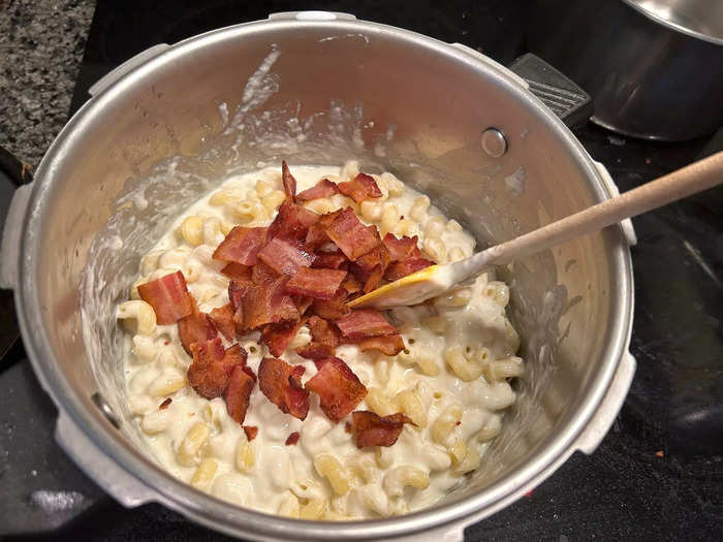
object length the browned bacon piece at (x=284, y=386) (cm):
3.1
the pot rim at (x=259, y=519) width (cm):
21.5
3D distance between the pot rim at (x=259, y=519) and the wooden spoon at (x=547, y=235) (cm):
15.9
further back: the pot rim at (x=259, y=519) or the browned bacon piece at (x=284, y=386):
browned bacon piece
